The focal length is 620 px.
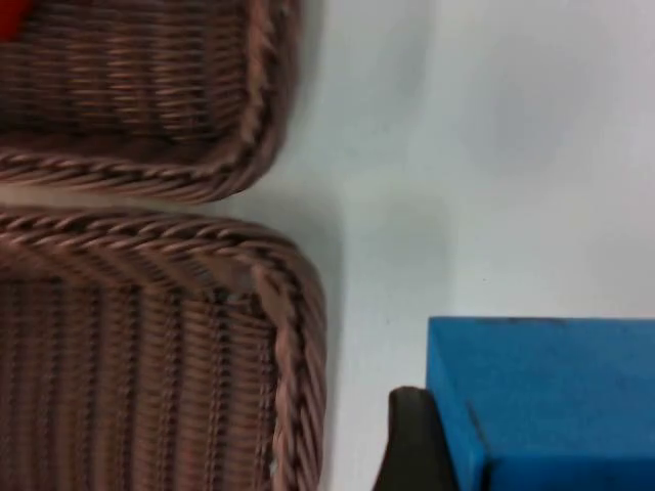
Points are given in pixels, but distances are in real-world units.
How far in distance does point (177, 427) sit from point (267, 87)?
0.170 meters

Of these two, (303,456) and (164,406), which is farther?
(164,406)

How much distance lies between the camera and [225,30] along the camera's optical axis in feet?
0.950

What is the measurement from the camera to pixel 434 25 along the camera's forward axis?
0.287 metres

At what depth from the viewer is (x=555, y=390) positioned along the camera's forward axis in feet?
0.307

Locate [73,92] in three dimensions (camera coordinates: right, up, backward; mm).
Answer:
(-124, 84, -308)

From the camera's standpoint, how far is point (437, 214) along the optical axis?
289 mm

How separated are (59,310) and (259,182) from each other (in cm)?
12.1

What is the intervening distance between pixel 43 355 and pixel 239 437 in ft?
0.367

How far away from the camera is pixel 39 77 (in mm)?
312

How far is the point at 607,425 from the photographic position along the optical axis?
0.279 ft

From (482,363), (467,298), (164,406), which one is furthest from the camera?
(164,406)

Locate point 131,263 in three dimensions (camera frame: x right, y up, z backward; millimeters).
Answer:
(-85, 0, -273)

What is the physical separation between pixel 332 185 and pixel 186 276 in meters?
0.081

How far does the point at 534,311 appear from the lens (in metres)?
0.280

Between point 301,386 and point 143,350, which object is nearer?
point 301,386

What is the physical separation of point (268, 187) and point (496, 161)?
109 millimetres

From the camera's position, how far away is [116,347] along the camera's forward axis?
1.025ft

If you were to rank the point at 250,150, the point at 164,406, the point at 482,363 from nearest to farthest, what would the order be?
1. the point at 482,363
2. the point at 250,150
3. the point at 164,406

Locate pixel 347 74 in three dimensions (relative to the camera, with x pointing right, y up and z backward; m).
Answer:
(0.010, 0.090, -0.297)

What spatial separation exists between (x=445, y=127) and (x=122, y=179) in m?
0.144

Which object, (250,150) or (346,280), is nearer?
(250,150)

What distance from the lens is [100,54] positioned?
305mm
